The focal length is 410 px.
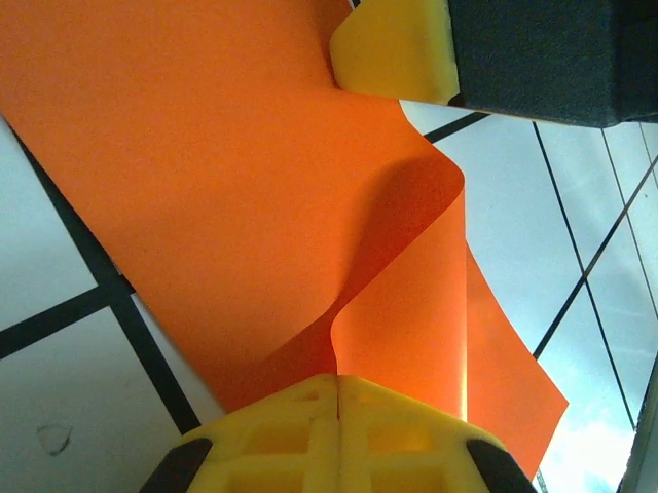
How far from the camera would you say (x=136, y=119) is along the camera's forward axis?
8.0 cm

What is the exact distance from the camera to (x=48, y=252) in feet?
0.225

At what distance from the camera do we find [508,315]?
159mm

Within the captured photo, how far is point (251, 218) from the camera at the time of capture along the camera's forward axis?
9.4cm

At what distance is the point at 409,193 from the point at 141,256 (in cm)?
7.6

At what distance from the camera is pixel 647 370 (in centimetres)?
25.9

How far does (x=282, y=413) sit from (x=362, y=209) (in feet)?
0.202

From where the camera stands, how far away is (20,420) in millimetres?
63

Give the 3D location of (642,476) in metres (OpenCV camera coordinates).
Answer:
(0.172, 0.125, 0.221)

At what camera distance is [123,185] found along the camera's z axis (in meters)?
0.077

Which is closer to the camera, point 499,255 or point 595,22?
point 595,22

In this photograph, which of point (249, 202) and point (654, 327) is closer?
point (249, 202)

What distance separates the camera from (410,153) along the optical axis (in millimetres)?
128

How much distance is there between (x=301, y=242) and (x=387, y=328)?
1.18 inches

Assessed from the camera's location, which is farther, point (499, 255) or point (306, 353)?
point (499, 255)

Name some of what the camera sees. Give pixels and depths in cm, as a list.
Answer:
- orange paper [207, 185]: 8.8 cm

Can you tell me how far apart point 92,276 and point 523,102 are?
0.095m

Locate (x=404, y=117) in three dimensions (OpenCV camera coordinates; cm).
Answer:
(2.5, -4.3, 13.1)
